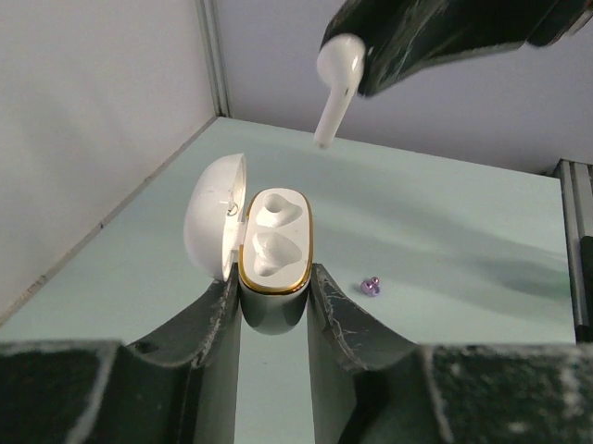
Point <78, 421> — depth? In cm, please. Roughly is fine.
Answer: Roughly 3 cm from the viewpoint.
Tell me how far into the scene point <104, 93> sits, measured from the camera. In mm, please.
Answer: 633 mm, roughly.
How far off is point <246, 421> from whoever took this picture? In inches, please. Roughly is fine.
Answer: 17 in.
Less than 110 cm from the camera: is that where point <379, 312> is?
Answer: Yep.
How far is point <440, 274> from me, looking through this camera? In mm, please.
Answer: The depth is 577 mm.
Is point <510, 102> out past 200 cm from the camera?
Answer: Nope.
